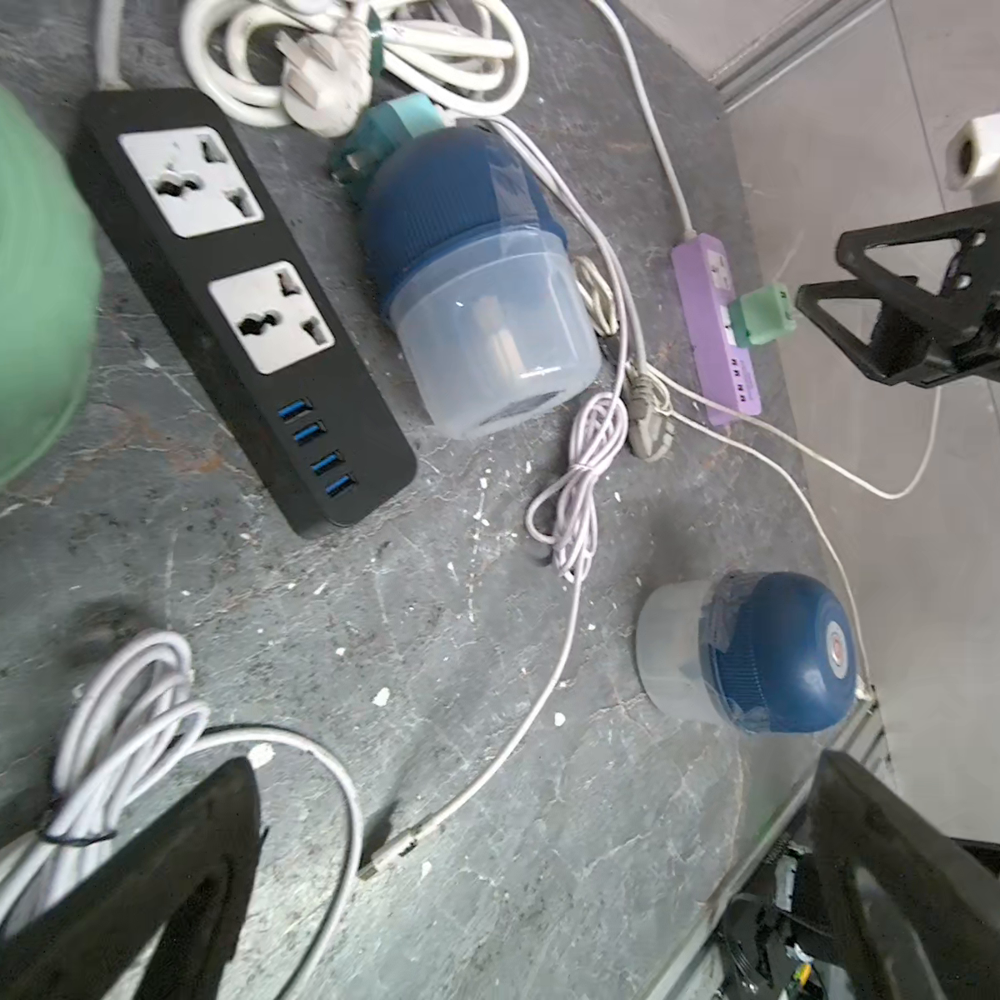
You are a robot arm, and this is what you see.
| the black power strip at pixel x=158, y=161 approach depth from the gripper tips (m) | 0.152 |
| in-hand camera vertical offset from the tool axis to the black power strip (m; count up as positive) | 0.092 |
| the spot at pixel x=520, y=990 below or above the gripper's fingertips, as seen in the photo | below |
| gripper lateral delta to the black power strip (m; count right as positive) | -0.128 |
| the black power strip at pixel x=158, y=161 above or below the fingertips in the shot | above |
